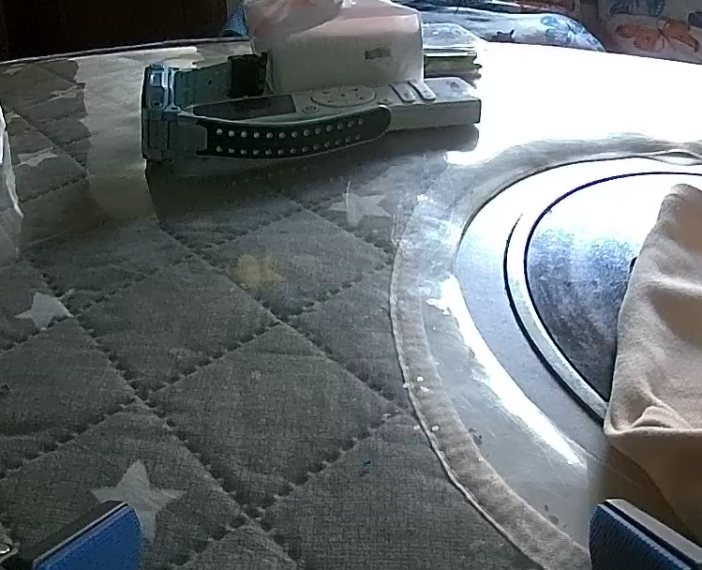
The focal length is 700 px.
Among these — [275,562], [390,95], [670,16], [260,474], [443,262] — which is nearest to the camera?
[275,562]

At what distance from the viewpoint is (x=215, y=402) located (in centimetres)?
19.7

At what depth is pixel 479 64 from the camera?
0.46 m

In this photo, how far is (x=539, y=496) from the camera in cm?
16.5

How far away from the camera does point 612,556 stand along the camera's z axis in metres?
0.12

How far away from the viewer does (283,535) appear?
15.8 cm

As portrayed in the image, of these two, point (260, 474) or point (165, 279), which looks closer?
point (260, 474)

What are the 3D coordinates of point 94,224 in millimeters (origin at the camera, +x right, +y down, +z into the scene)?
(-111, -27, 288)

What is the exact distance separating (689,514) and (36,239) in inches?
10.48

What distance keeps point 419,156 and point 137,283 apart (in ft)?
0.51

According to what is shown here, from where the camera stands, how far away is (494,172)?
0.32 meters

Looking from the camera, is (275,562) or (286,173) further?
(286,173)

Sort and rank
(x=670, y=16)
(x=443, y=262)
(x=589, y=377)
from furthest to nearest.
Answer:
(x=670, y=16) → (x=443, y=262) → (x=589, y=377)

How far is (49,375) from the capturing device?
8.14 inches

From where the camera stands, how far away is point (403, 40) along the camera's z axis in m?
0.38

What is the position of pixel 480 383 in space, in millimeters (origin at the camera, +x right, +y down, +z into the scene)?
(38, 29, 202)

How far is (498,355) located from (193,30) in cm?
224.9

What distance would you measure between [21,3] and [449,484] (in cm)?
259.2

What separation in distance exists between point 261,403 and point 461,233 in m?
0.12

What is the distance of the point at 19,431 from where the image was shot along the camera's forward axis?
0.19m

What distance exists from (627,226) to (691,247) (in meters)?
0.03

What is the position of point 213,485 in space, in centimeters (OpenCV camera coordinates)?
(-3.6, 5.1, 17.1)

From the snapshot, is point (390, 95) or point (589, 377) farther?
point (390, 95)
